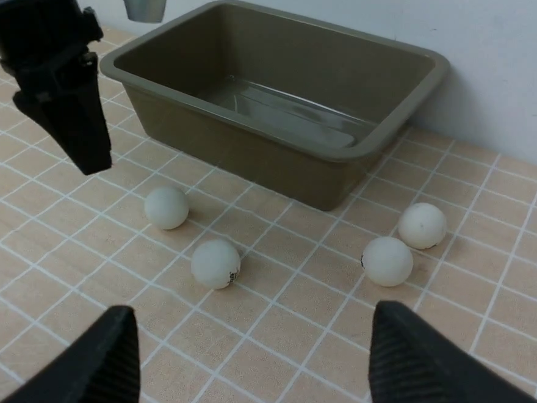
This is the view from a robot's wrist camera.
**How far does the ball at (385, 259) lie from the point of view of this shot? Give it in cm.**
Roughly 43.0 centimetres.

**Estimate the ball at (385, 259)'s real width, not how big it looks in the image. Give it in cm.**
3.9 centimetres

